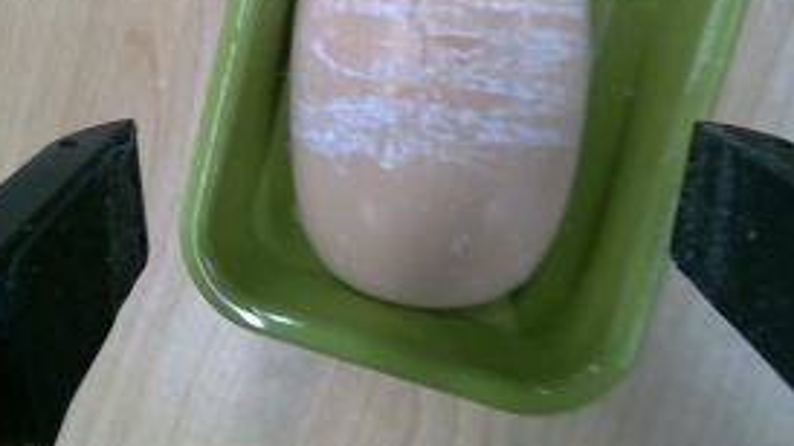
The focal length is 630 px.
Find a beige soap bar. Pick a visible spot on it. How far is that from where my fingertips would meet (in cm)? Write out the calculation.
Where the fingertips would meet: pixel (402, 178), depth ≈ 11.2 cm
Beige soap bar: pixel (441, 56), depth ≈ 11.0 cm
Ahead = object depth - fingertip depth = 11.0 - 11.2 = -0.2 cm
Right of the fingertips ≈ 0.7 cm
Down from the fingertips ≈ -2.1 cm
Total distance = √(ahead² + right² + down²) = √((-0.2)² + 0.7² + (-2.1)²) = 2.2 cm
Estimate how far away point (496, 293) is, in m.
0.121
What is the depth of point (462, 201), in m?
0.113
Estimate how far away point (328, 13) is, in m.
0.115
